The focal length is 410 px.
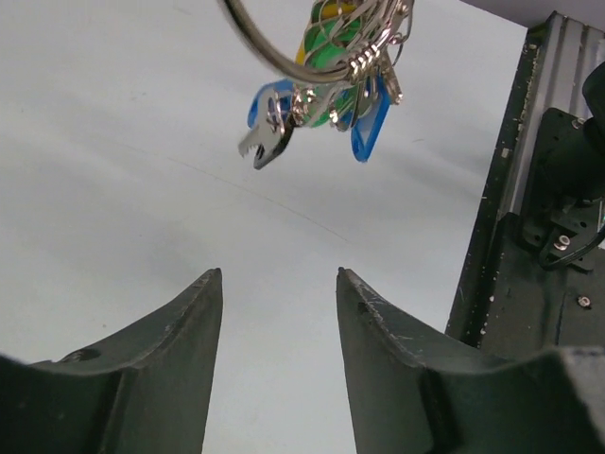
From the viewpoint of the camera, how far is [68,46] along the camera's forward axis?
414 mm

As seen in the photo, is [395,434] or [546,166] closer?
[395,434]

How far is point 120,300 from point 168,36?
30.6 centimetres

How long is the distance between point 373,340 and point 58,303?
0.933 feet

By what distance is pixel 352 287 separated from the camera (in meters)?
0.123

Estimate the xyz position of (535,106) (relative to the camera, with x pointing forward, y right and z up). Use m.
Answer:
(0.487, 0.273, 0.142)

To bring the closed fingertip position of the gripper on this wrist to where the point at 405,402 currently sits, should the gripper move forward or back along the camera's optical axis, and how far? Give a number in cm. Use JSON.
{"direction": "back", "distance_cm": 8.2}

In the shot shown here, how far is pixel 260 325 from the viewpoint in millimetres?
310

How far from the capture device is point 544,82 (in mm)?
512

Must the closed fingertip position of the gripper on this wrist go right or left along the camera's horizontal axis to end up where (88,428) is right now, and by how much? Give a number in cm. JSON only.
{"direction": "left", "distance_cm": 1.9}

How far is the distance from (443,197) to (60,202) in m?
0.347

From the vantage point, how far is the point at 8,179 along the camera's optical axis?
331 mm

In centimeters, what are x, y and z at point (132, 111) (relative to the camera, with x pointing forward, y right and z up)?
(38.7, -16.5, 11.3)

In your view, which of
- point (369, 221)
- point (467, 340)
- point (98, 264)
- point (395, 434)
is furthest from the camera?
point (369, 221)

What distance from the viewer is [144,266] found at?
0.316 metres

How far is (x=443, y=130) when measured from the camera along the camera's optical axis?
44.6 cm

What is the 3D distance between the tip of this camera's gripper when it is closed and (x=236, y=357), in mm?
170

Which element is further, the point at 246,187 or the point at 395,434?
the point at 246,187

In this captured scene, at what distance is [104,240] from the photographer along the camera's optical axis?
0.320m

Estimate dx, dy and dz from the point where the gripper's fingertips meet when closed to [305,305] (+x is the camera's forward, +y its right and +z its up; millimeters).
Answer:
(175, 11, -43)

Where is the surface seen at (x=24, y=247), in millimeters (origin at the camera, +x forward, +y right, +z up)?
(306, -218, -16)

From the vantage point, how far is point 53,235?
0.314 m

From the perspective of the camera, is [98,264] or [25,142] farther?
[25,142]

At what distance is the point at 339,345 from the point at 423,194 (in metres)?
0.173

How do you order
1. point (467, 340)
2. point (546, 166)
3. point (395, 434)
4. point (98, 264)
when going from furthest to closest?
1. point (546, 166)
2. point (467, 340)
3. point (98, 264)
4. point (395, 434)

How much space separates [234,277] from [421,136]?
250 mm

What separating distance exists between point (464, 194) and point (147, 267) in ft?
0.993
